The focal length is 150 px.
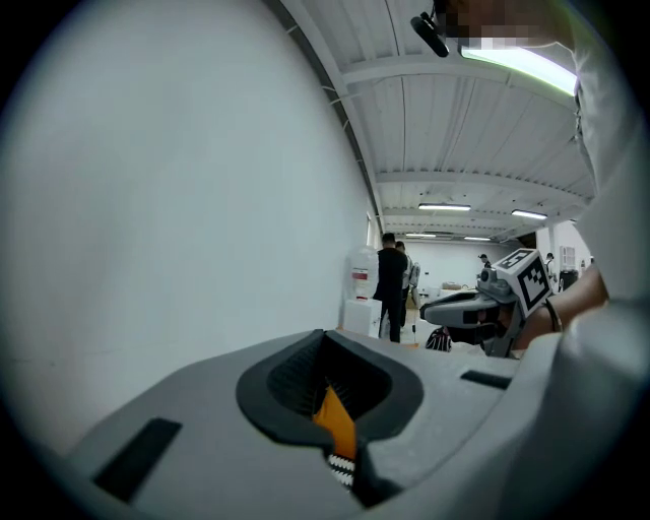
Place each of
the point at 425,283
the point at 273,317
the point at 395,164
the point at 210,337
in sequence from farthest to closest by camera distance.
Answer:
the point at 425,283
the point at 395,164
the point at 273,317
the point at 210,337

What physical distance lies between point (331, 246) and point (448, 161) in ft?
8.318

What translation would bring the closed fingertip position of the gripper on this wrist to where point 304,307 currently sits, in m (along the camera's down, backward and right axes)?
(0.262, -0.801, -0.114)

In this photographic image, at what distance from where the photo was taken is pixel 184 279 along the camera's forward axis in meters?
0.330

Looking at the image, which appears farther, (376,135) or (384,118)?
(376,135)

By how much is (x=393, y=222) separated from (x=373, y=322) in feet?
15.036

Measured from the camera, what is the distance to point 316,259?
104.2 cm

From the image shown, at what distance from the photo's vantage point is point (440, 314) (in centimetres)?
17.1

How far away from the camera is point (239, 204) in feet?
1.582

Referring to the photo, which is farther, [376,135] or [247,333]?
[376,135]

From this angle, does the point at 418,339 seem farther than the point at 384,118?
Yes

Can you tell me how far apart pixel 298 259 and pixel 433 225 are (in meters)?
5.663

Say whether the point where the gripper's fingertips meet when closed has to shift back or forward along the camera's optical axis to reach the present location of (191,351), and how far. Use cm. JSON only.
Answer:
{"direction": "forward", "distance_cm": 21.4}

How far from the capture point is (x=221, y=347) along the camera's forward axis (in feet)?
1.377

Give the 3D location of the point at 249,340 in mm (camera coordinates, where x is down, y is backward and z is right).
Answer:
(337, -530, -286)

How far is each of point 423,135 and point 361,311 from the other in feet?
7.704

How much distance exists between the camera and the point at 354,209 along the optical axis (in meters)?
2.007

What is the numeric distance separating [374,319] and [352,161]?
197.6 cm

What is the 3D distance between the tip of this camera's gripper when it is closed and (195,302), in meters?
0.450

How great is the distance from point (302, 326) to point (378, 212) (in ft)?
13.344

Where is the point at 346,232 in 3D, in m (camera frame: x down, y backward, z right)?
(-0.267, -1.674, 0.281)

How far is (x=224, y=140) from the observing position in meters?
0.388

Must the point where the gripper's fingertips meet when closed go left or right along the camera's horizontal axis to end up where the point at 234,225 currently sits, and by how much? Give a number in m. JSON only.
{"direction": "left", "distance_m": 0.303}

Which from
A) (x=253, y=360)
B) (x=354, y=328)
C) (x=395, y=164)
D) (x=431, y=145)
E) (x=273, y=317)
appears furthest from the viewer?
(x=395, y=164)

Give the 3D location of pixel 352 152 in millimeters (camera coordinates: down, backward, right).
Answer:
(-1452, -1896, 442)

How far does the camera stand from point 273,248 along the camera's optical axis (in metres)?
0.655

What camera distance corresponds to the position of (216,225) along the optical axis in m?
0.415
